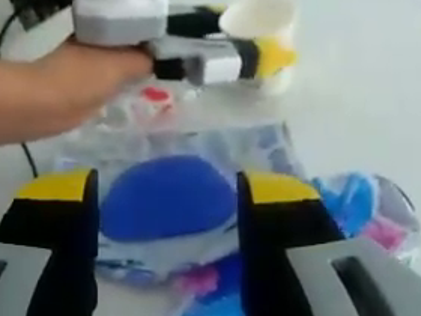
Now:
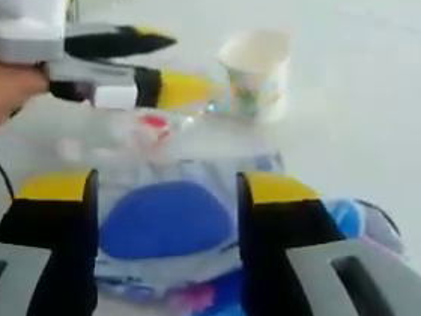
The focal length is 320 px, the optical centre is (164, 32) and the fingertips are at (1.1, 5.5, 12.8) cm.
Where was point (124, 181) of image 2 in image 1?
[125, 157]
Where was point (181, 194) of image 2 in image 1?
[183, 169]
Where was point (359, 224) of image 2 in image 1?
[372, 200]
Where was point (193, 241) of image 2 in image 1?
[196, 219]
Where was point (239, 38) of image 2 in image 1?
[242, 5]
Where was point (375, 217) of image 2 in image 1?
[389, 191]
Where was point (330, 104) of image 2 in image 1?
[335, 74]
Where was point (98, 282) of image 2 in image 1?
[98, 270]
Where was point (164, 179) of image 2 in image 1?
[167, 154]
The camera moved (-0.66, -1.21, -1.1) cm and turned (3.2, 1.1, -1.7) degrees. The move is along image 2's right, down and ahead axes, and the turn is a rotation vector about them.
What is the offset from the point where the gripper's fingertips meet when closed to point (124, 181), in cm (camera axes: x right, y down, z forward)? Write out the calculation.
Same point in image 1: (125, 157)
Lens distortion: too large to triangulate
Depth by eye ≈ 27.7 cm
Right of the camera ≈ -3.8 cm
Down from the camera ≈ 14.0 cm
From the fingertips = (right, down, depth) - fingertips = (-3.8, 14.0, 27.7) - (1.1, 5.5, 12.8) = (-4.9, 8.5, 14.9) cm
Is that point where the fingertips would close? no
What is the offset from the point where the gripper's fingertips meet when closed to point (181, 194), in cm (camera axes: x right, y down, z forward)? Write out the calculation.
Same point in image 1: (183, 169)
Lens distortion: too large to triangulate
Depth by eye ≈ 24.4 cm
Right of the camera ≈ 1.4 cm
Down from the camera ≈ 13.6 cm
From the fingertips = (right, down, depth) - fingertips = (1.4, 13.6, 24.4) - (1.1, 5.5, 12.8) = (0.3, 8.1, 11.6) cm
Is that point where the fingertips would close? no
